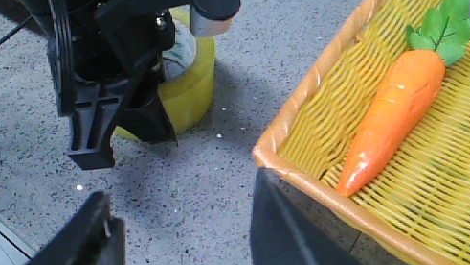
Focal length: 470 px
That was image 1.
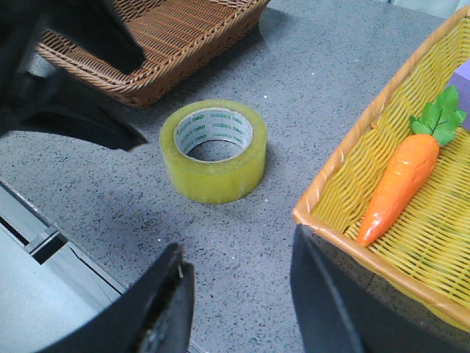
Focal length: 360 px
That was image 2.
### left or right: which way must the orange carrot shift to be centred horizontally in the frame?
Left.

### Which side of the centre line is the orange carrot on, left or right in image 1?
Right.

